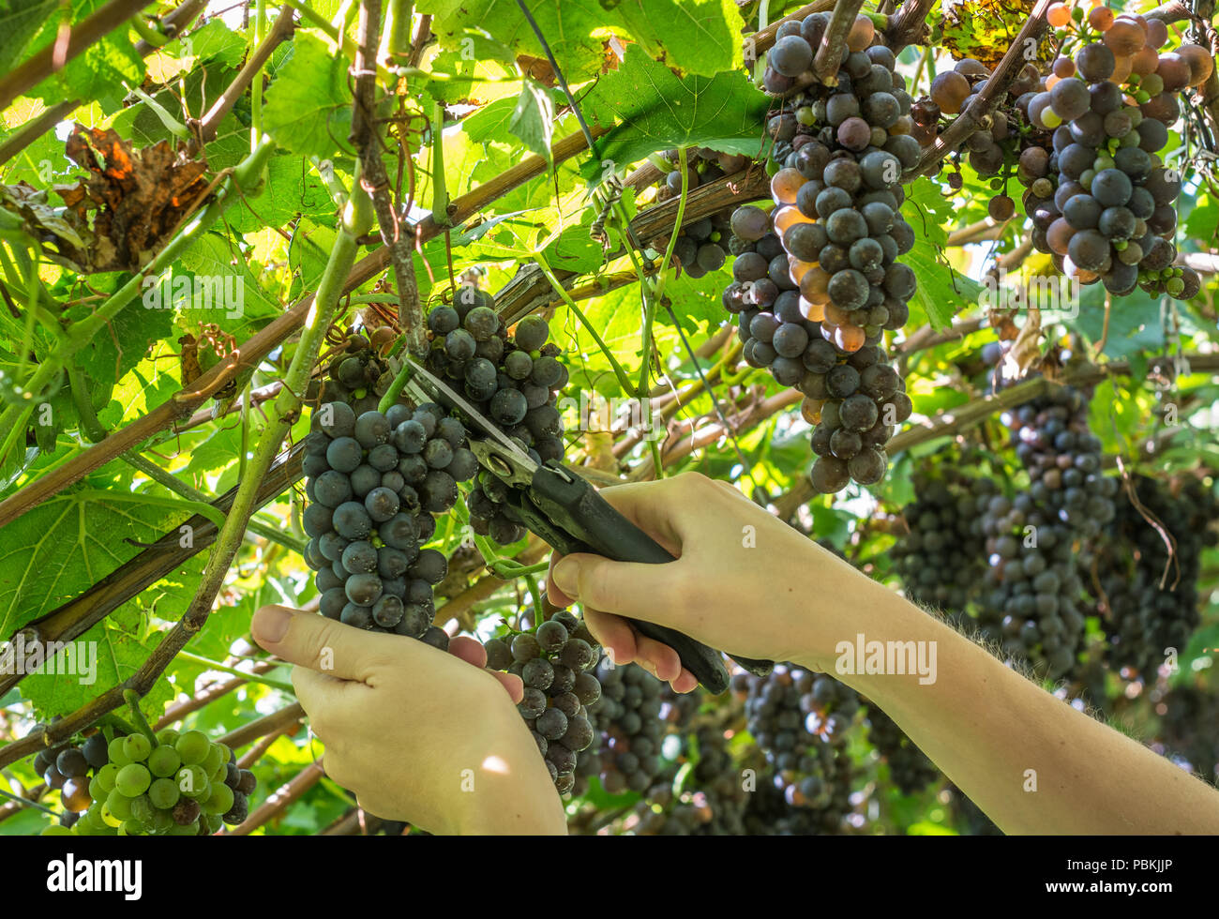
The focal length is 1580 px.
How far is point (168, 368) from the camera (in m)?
0.855
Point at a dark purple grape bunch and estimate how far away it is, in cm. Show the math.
Pixel: (833, 251)
Endpoints: (825, 17), (825, 492)
Size in pixels = 492 − 17 = 475 px
Real size ≈ 20.9 cm
Distance from the camera = focal length × real size ÷ size in pixels = 1580 × 20.9 ÷ 475 = 69.5 cm
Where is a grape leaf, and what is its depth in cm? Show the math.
Pixel: (670, 112)
Endpoints: (585, 112), (766, 110)
Size in pixels = √((766 − 585)² + (112 − 110)²) = 181 px
Real size ≈ 8.6 cm
Distance from the camera = focal length × real size ÷ size in pixels = 1580 × 8.6 ÷ 181 = 75.1 cm
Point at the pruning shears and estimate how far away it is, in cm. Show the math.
Pixel: (574, 521)
Endpoints: (410, 361), (760, 675)
Size in pixels = √((760 − 410)² + (675 − 361)²) = 470 px
Real size ≈ 20.9 cm
Distance from the camera = focal length × real size ÷ size in pixels = 1580 × 20.9 ÷ 470 = 70.3 cm
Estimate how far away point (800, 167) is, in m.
0.690
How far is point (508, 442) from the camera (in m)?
0.700
